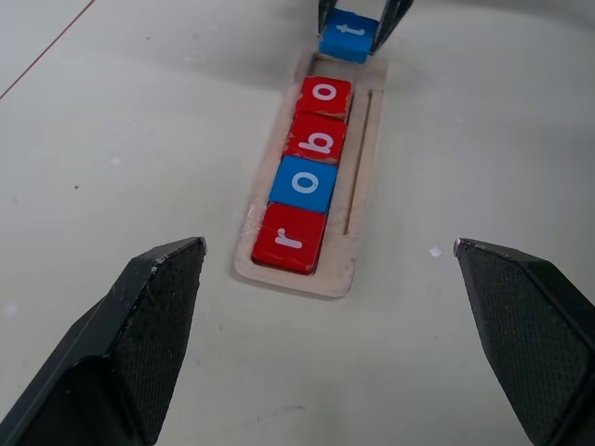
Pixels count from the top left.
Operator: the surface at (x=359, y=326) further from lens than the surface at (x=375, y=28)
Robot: No
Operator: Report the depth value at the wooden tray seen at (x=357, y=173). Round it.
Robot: 0.21 m
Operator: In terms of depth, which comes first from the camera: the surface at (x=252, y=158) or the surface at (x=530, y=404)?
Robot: The surface at (x=530, y=404)
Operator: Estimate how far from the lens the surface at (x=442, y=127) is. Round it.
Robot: 0.23 m
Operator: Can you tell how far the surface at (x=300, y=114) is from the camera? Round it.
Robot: 0.22 m
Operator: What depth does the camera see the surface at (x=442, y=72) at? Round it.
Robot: 0.25 m
